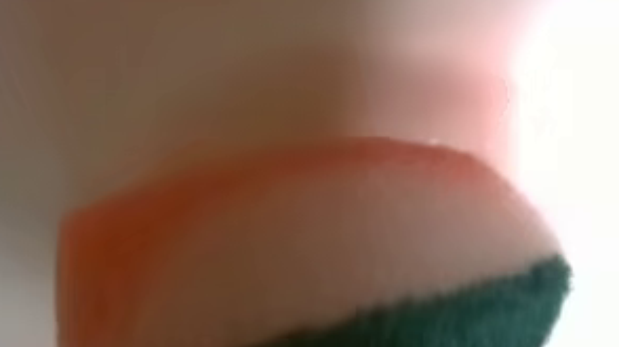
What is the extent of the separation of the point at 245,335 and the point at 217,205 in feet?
0.06

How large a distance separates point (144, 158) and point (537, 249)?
5.2cm

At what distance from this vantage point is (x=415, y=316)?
0.253 ft

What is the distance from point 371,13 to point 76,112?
3.7 cm

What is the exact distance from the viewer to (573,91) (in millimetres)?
87

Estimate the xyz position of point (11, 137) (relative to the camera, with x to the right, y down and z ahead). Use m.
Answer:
(-0.036, -0.004, 0.087)

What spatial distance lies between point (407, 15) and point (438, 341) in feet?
0.13

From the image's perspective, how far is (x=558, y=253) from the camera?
91mm

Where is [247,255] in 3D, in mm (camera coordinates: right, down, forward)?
(-7, 10, 84)

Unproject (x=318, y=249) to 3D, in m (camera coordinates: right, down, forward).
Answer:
(0.001, 0.009, 0.081)

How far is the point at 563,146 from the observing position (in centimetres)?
8.9

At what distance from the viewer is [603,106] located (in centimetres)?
8.7

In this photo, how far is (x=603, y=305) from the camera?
0.10 m

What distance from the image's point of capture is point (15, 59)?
0.08 m

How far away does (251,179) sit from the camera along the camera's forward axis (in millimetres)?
87

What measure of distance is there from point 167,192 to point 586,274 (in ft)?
0.20

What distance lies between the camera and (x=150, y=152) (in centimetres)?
8.8
